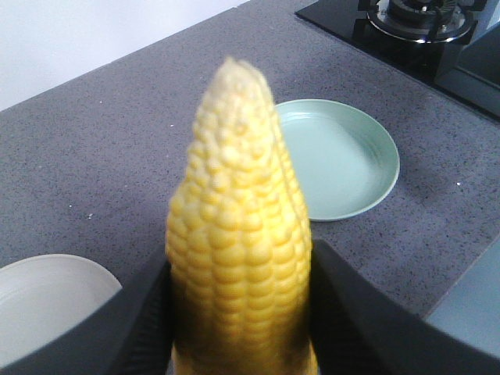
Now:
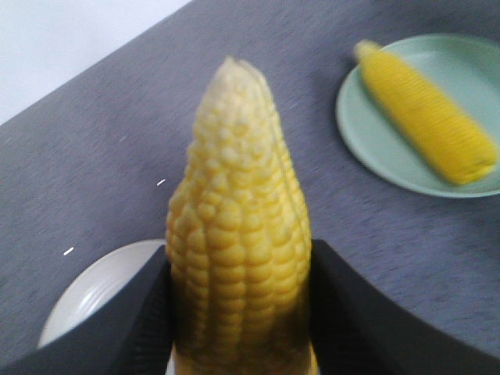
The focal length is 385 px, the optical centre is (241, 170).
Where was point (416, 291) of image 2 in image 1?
hidden
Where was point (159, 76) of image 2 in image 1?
[82, 116]
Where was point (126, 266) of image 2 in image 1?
[25, 276]
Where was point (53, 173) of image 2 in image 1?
out of view
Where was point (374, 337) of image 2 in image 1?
on the gripper
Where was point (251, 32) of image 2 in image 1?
[169, 89]
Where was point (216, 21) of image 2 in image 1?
[140, 77]
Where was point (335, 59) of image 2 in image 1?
hidden
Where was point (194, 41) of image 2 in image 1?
[119, 90]
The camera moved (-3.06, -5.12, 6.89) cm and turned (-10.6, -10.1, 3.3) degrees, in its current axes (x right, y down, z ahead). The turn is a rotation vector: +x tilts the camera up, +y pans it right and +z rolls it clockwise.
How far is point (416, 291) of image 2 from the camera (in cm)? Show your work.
Same point in image 1: hidden, so can't triangulate
Depth ≈ 31.7 cm
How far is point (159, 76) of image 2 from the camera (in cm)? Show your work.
Same point in image 1: (82, 116)
Lens distortion: small
With the camera's turn undone = (82, 116) rotated by (10.6, 10.1, -3.3) degrees = (147, 53)
Disparity in y = 53 - 76 = -23 px
Pixels from centre = 53 - 170 = -117 px
Depth = (focal length · move down - pixels from centre · move ahead) / disparity = (385 · (-5.12) - (-117) · 6.89) / (-23) = (-1971.2 - (-806.13)) / (-23) = -1165.07 / (-23) = 50.7 cm
